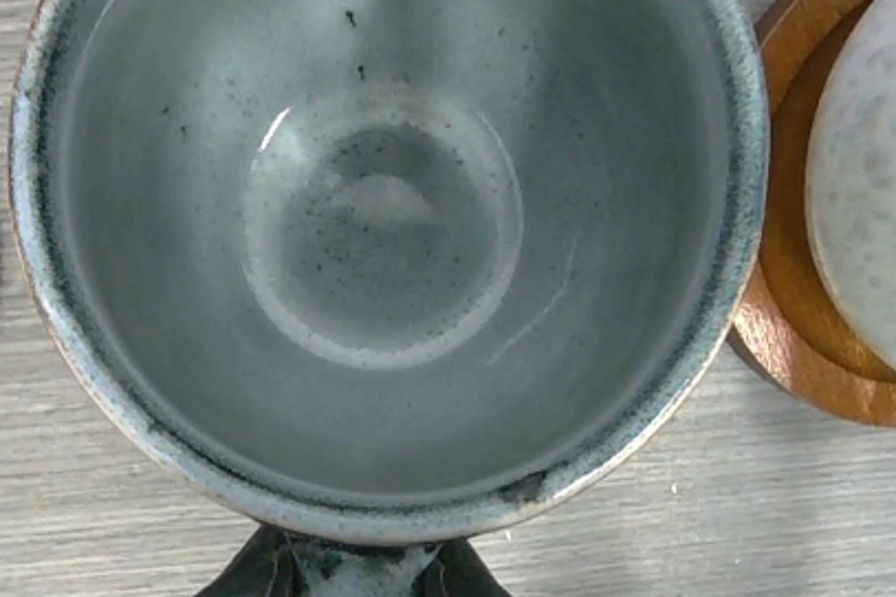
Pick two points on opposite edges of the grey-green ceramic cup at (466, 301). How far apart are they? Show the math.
Actual span ~ 7.2 cm
Edge pixels: (38, 301), (736, 301)
Apparent span = 736 - 38 = 698 px
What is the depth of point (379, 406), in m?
0.112
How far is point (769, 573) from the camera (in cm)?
22.3
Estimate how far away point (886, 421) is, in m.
0.200
